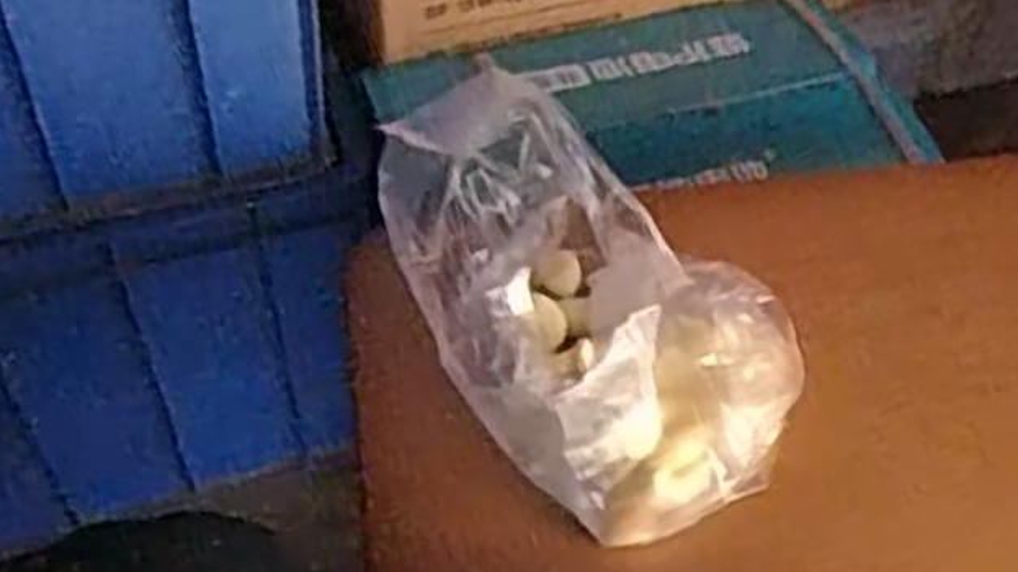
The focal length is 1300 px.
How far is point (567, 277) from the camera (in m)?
0.429
